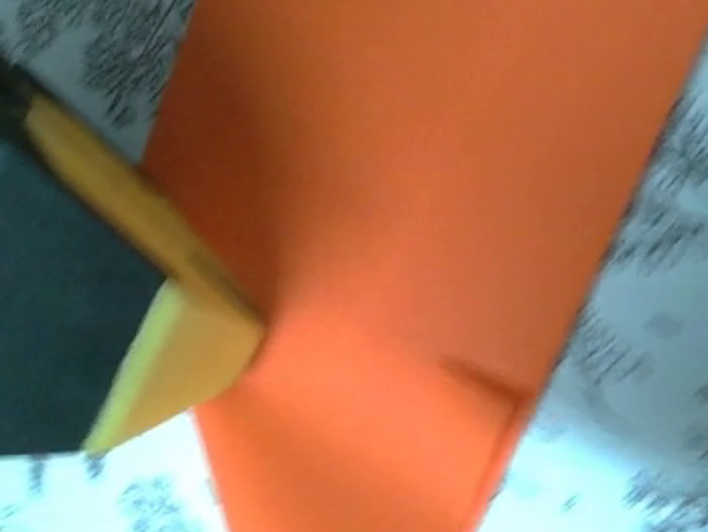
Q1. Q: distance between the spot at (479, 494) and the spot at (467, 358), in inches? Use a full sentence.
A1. In the real scene, the spot at (479, 494) and the spot at (467, 358) are separated by 1.0 inches, point to point.

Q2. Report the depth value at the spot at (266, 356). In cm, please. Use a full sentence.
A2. The range from the camera to the spot at (266, 356) is 16.5 centimeters.

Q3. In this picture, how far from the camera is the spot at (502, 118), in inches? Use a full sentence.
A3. The distance between the lens and the spot at (502, 118) is 5.8 inches.

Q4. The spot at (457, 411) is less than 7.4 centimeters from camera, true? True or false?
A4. False.

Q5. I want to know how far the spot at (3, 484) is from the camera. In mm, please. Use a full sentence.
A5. From the lens, the spot at (3, 484) is about 191 millimeters away.

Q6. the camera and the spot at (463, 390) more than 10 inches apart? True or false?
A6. False.

